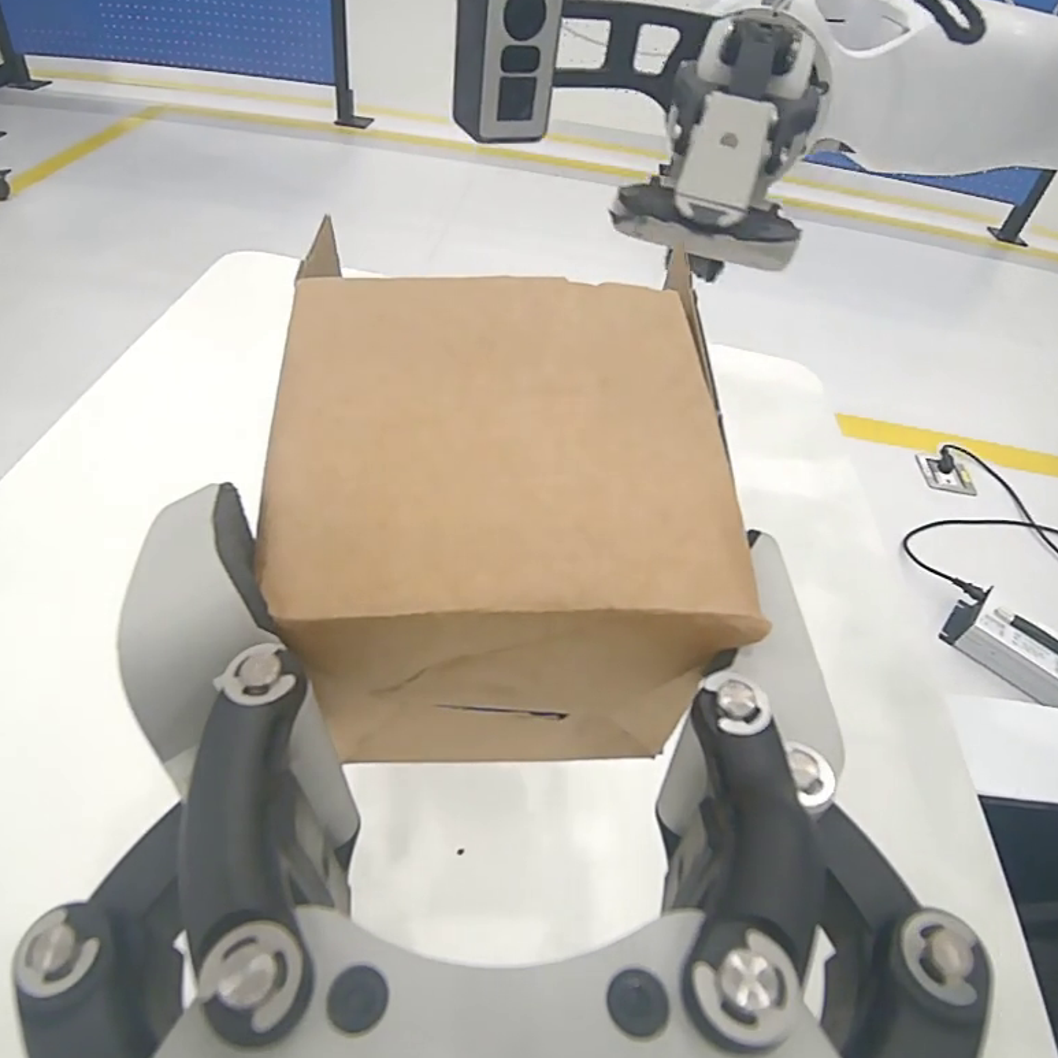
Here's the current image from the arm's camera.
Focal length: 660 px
The power adapter sits 110.7cm from the camera.
The camera sees the carton at a depth of 11.0cm.
Measured in 3D, the distance from the power adapter at x=1027, y=652 to the carton at x=500, y=460 is 137.1cm.
Measured across, the carton comes to 7.8cm.
